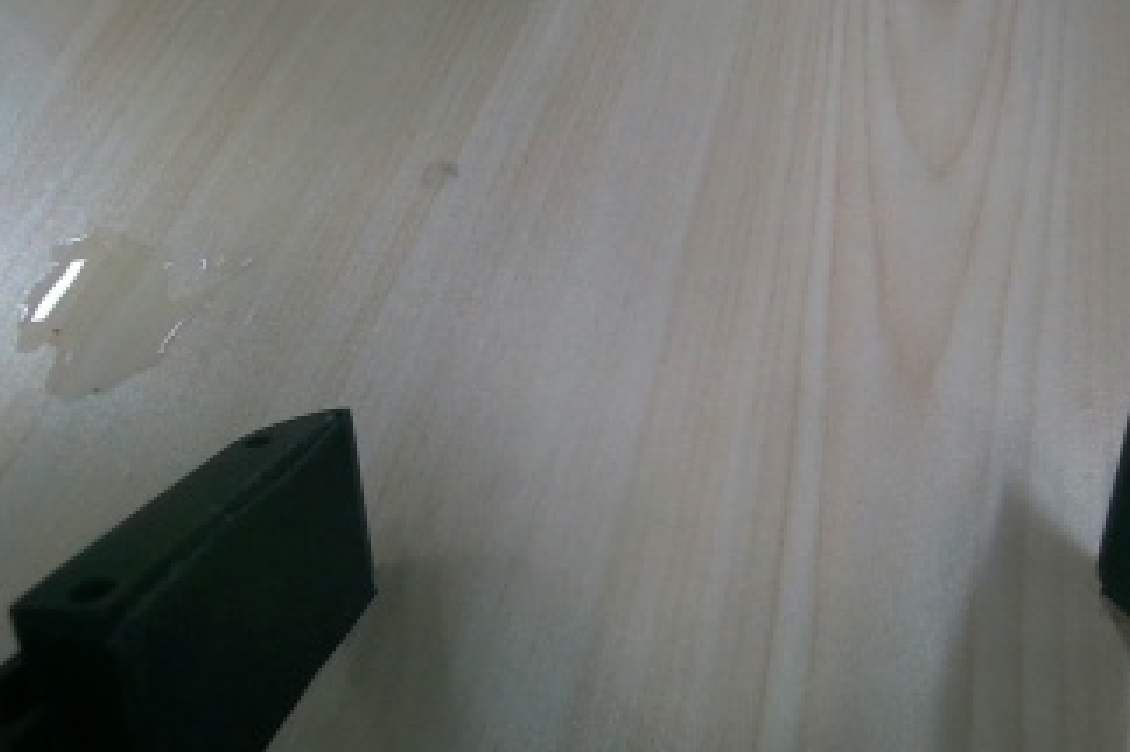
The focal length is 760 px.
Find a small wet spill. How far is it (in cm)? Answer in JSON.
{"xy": [103, 309], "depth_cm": 11.4}
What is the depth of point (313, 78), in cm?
13.7
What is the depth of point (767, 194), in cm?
12.6
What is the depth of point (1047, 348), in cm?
11.3
